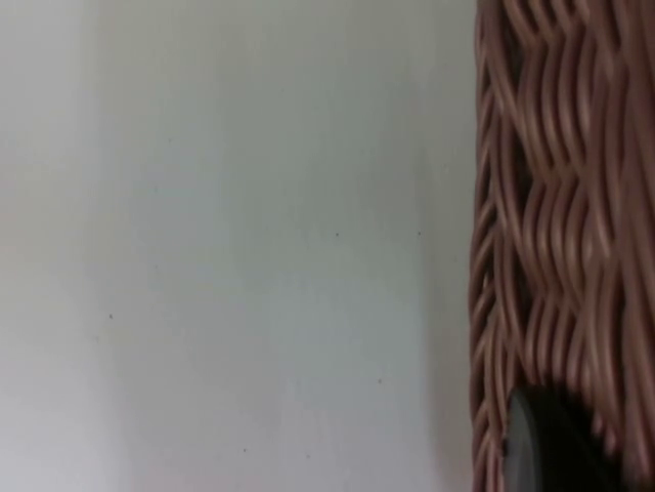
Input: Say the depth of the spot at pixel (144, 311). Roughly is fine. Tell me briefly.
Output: 22 cm, roughly.
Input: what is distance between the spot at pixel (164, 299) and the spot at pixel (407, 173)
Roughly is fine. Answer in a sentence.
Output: They're about 10 cm apart.
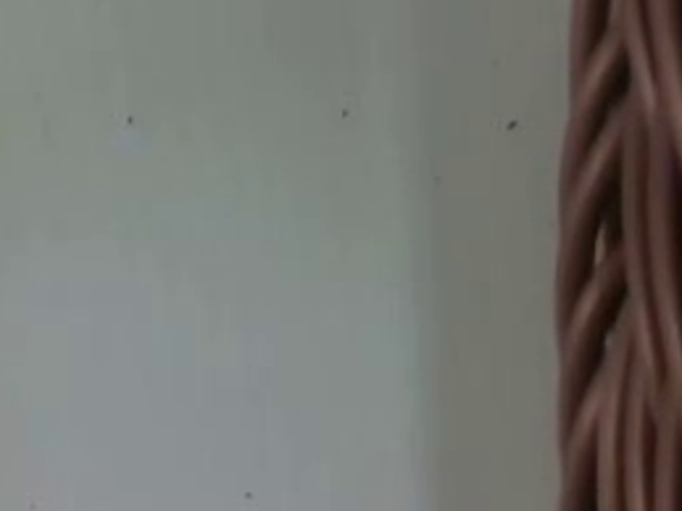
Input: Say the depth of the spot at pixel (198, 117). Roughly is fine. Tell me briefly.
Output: 24 cm, roughly.
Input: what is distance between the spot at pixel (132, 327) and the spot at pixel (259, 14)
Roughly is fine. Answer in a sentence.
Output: They're about 5 cm apart.
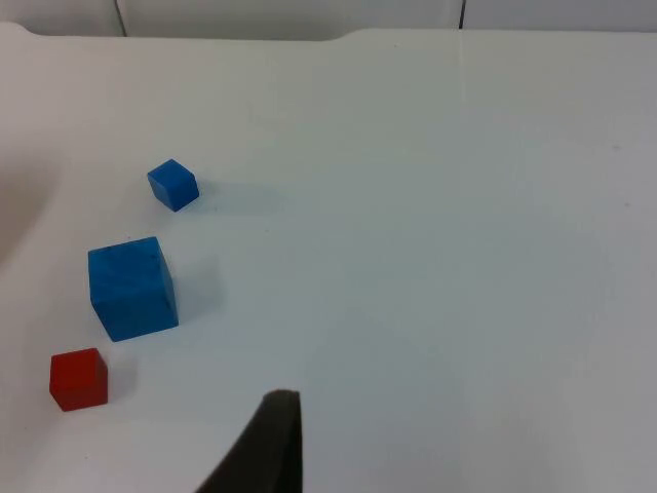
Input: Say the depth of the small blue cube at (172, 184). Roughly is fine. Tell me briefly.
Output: 53 cm, roughly.
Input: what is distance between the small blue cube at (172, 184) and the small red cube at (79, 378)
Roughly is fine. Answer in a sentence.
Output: They're about 19 cm apart.
